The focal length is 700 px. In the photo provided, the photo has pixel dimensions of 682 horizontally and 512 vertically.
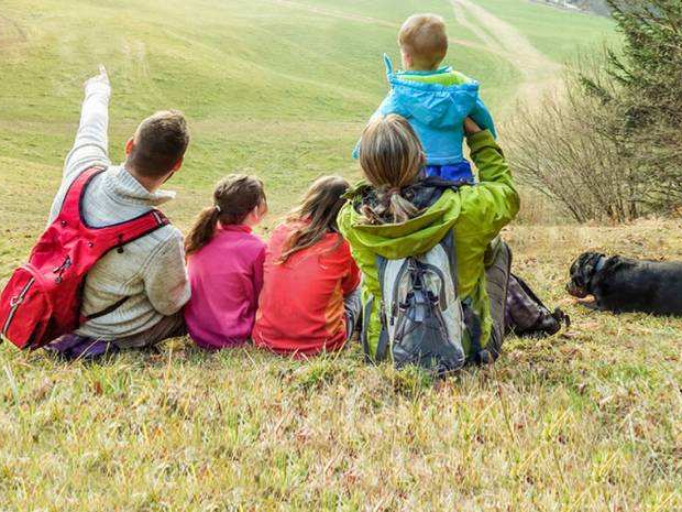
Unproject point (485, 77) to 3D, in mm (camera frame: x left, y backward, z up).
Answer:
(-12646, -61278, 15594)

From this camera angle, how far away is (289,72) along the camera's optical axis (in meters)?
56.4

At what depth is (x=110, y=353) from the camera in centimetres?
477

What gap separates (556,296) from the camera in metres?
8.51

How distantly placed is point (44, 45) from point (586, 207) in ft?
127

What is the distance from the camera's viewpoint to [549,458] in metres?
2.83

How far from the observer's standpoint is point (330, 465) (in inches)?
112

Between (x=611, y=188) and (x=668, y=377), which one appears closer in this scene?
(x=668, y=377)

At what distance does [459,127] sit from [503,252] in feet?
3.03

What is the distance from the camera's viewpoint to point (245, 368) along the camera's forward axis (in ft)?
13.9

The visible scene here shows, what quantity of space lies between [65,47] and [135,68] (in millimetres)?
5242

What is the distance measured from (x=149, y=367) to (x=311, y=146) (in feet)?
113

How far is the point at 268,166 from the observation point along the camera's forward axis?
33.5 metres

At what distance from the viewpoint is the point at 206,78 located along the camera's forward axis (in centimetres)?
4650

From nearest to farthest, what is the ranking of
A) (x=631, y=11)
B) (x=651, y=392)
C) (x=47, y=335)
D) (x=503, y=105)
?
1. (x=651, y=392)
2. (x=47, y=335)
3. (x=631, y=11)
4. (x=503, y=105)

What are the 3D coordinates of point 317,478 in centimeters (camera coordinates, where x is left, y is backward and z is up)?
(9, -275, -88)

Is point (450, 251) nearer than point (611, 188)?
Yes

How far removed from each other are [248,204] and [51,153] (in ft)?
92.3

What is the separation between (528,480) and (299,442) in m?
0.98

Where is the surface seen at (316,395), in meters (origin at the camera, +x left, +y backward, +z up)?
(0.13, -3.64, -0.73)

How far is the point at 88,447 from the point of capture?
297 cm

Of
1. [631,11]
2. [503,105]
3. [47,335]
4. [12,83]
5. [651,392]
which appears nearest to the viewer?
[651,392]

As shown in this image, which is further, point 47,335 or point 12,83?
point 12,83
